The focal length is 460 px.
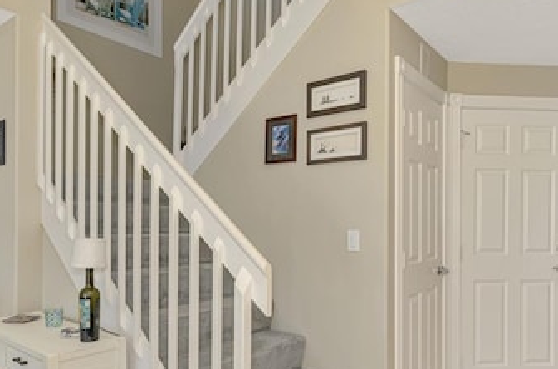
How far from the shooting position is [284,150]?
280 cm

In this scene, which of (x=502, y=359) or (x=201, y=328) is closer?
(x=201, y=328)

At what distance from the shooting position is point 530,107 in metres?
3.32

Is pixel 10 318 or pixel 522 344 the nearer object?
pixel 10 318

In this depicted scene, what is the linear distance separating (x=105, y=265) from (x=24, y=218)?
2.84 feet

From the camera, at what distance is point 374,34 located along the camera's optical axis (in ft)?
8.20

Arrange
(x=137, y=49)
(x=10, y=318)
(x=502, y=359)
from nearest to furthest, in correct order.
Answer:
1. (x=10, y=318)
2. (x=502, y=359)
3. (x=137, y=49)

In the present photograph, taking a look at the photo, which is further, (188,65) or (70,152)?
(188,65)

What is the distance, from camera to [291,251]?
273 centimetres

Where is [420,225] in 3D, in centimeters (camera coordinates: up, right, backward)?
(-26, 85, -279)

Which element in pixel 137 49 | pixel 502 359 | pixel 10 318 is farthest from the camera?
pixel 137 49

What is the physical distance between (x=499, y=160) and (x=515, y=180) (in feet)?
0.61

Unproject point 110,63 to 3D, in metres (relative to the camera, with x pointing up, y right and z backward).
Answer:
(0.95, -1.36, -3.77)

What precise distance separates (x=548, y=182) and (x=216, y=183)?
2.33 meters

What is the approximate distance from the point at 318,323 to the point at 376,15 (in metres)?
1.70

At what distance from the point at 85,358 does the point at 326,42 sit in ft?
6.68

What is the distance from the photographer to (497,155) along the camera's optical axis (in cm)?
327

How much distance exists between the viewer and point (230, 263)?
5.27 feet

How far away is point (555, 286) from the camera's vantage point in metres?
3.23

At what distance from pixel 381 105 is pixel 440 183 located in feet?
3.16

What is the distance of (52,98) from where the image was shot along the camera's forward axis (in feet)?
8.81

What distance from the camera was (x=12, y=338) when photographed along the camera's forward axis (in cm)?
195

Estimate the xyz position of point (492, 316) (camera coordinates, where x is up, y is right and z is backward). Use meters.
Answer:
(-0.93, 1.49, -3.18)
